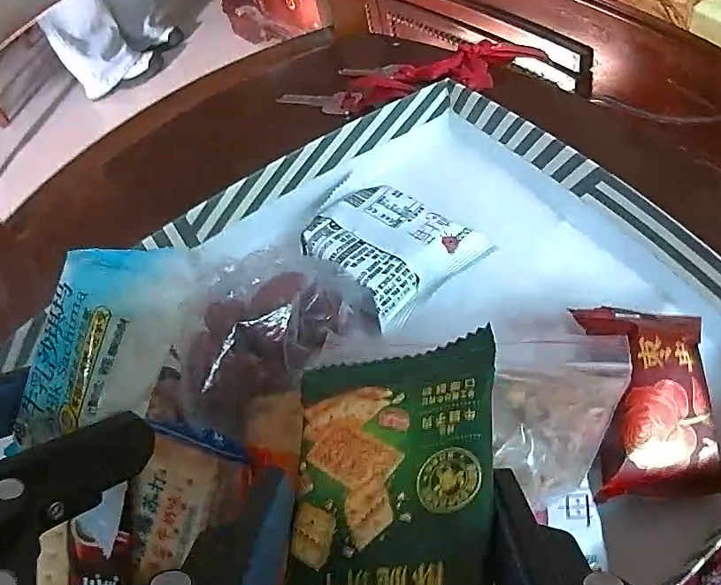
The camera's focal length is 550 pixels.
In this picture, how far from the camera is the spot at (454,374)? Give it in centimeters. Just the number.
12.2

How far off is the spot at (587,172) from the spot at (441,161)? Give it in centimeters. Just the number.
7.9

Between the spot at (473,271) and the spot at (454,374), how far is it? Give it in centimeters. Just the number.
10.6

